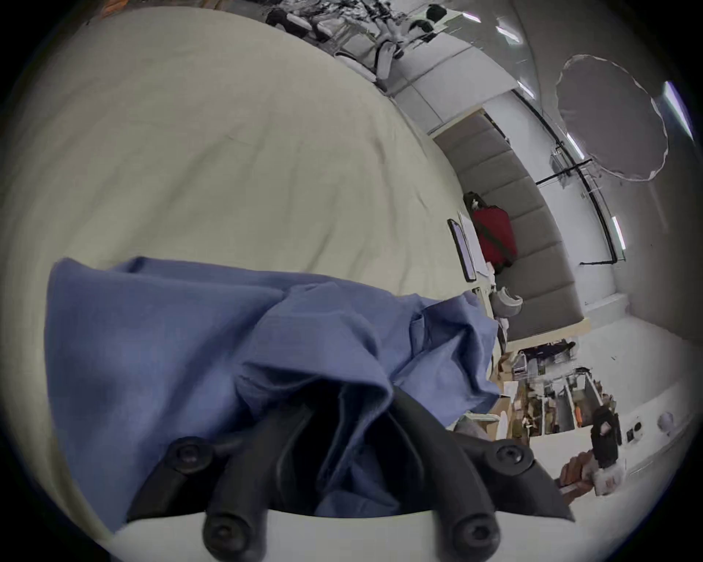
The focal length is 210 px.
How much farther from the camera is the surface at [520, 217] than the surface at [189, 165]? Report lengths in centimeters. Answer in a sentence. How much farther the surface at [520, 217] is than the surface at [189, 165] from the camera: 55.3 cm.
Would you say the surface at [386, 145] lies more than 80 cm from where the camera is? True or false? false
Straight-line distance, the surface at [352, 165] to the surface at [386, 145]? Report lengths in centimeters. Answer in a sentence. In the real scene, the surface at [352, 165] and the surface at [386, 145] are separated by 17.9 cm, point to point.
Between the surface at [362, 196] and the surface at [402, 225], how much farther out is the latter? Report lengths in centimeters. Answer in a sentence. Subtracting the depth of the surface at [362, 196] from that of the surface at [402, 225] gives 4.7 cm.
Find the distance between the surface at [352, 165] and the camera. Report lengths in centimeters. Answer in a sentence. The estimated depth of the surface at [352, 165] from the camera is 22.7 cm.
How far into the scene is the surface at [447, 240], counting from the camera? Report lengths in centimeters. Answer in a sentence. The range from the camera to the surface at [447, 240] is 39.8 cm.
